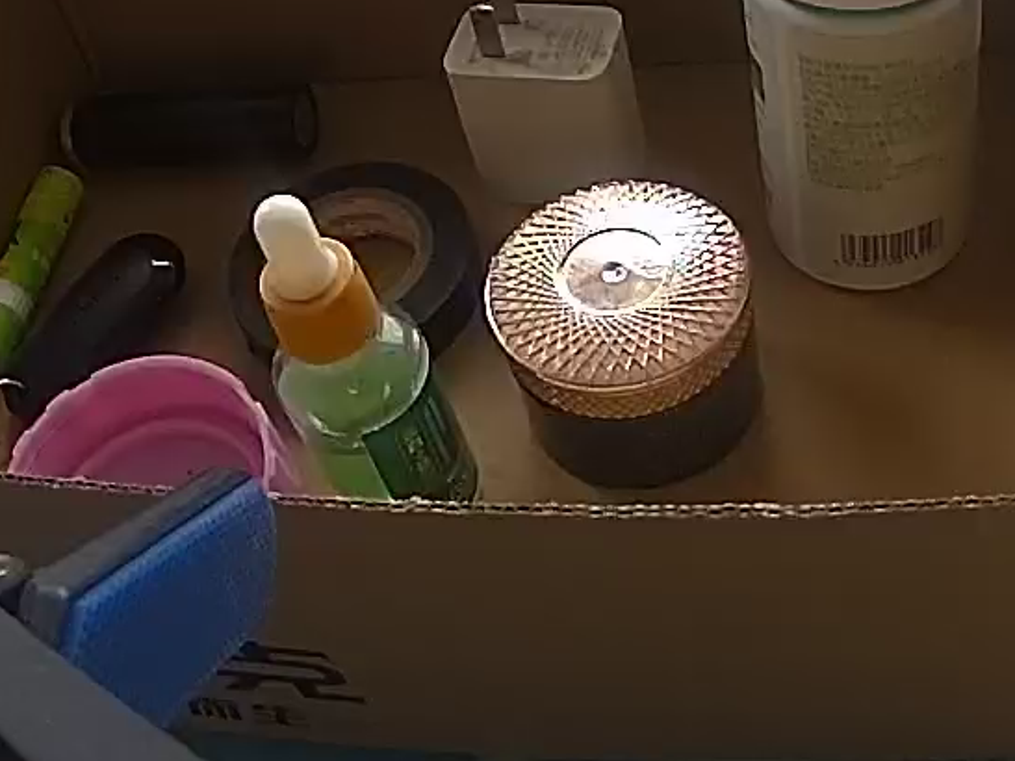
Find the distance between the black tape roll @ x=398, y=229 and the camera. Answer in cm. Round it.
Roughly 37cm.
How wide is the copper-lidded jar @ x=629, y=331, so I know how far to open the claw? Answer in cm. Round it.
Roughly 6cm.
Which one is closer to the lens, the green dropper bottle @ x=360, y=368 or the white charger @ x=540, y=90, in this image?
The green dropper bottle.
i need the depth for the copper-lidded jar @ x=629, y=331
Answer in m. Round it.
Roughly 0.30m.
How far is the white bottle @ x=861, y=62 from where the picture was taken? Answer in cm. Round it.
Roughly 30cm.
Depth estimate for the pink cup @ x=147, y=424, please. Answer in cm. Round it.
Roughly 32cm.
